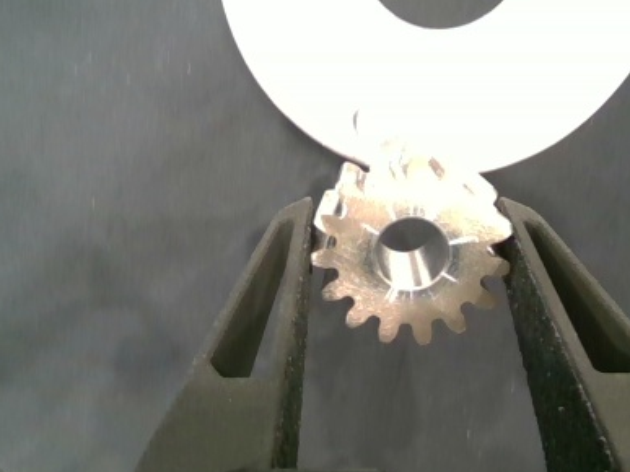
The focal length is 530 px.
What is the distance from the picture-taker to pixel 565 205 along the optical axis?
0.171 m

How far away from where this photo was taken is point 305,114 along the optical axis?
0.562ft

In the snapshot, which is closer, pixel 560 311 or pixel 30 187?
pixel 560 311

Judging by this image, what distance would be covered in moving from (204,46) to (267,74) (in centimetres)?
2.7

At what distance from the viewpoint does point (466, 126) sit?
0.539 feet

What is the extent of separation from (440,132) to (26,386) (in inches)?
7.70

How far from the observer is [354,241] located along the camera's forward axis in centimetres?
10.7

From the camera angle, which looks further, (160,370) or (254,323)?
(160,370)

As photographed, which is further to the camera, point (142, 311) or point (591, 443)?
point (142, 311)

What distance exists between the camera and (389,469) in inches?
8.25

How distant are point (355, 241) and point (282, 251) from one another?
0.015 meters

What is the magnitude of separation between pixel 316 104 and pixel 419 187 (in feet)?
0.253

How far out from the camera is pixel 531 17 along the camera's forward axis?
0.501 ft

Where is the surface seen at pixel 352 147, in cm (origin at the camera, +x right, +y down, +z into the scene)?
(1.2, -2.9, 17.2)

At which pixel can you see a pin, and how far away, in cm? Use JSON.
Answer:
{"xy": [388, 158], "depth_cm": 10.7}

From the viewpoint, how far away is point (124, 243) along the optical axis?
0.203 meters

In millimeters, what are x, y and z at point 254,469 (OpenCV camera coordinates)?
(-7, 29, 65)

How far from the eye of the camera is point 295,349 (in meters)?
0.086
